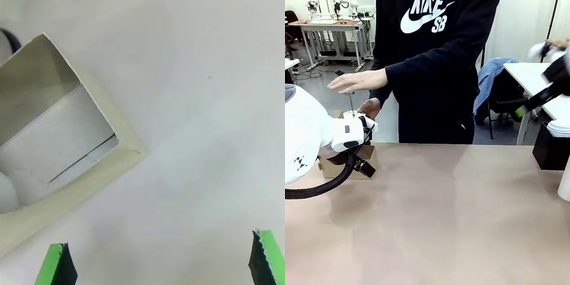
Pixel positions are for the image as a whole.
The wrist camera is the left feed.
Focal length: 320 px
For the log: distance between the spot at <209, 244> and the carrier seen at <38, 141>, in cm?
approx. 16.6 cm

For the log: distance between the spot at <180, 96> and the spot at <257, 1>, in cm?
approx. 11.4 cm

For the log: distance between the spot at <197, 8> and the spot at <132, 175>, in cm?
approx. 15.5 cm

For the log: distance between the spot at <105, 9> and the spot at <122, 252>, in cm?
approx. 21.3 cm

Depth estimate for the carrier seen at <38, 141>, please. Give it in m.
approx. 0.266 m

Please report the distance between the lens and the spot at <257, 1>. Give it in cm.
approx. 25.0 cm

